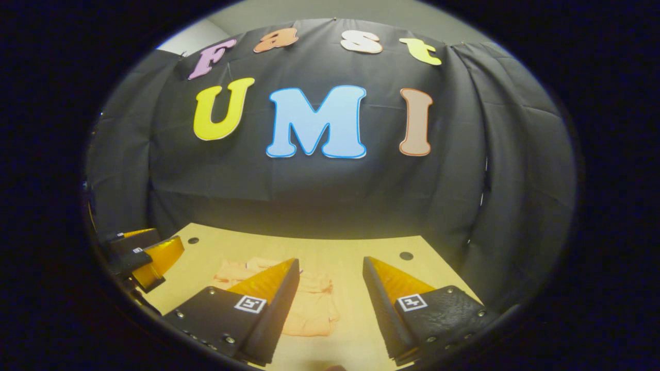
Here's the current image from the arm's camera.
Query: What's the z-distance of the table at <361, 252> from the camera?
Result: Approximately 55.0cm.
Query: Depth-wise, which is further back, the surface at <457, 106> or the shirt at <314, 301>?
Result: The surface at <457, 106>.
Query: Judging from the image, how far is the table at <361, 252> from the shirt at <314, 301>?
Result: Approximately 28.1cm.
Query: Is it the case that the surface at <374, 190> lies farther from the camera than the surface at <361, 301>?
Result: Yes.
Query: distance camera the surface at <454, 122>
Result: Approximately 49.4cm.
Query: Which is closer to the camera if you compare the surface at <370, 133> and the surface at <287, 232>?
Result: The surface at <370, 133>.
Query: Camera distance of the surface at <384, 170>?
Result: Approximately 57.1cm.
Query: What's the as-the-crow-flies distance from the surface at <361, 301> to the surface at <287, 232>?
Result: Approximately 41.1cm.
